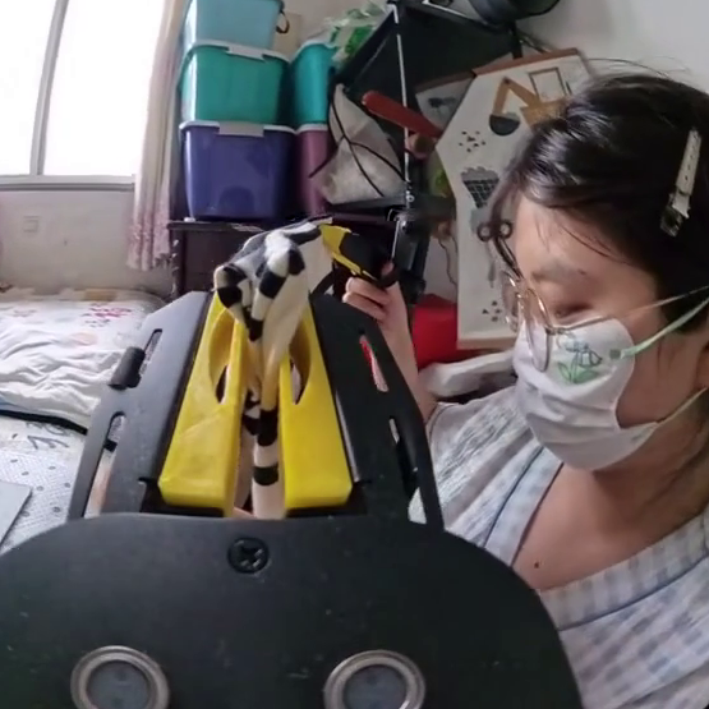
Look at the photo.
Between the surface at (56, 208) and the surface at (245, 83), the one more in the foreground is the surface at (245, 83).
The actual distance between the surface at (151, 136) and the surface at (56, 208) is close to 99 centimeters.
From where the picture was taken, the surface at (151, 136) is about 189 centimeters away.
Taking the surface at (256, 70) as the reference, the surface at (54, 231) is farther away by 43 centimeters.
